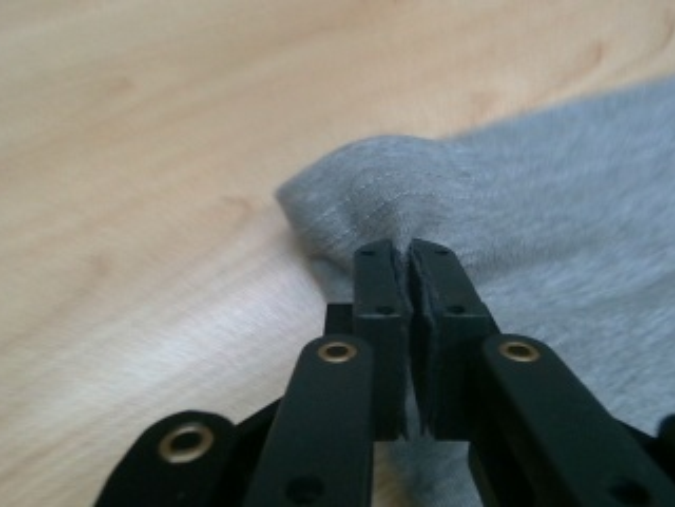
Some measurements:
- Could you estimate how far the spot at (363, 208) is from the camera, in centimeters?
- The camera is 10.6 cm from the spot at (363, 208).
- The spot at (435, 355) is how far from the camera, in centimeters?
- Estimated at 7.7 cm.
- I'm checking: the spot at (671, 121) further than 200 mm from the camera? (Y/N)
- N.
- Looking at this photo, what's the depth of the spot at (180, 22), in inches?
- The depth is 6.7 in.
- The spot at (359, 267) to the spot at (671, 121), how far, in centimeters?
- I get 11.4 cm.
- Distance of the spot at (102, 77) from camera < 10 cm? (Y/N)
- N.
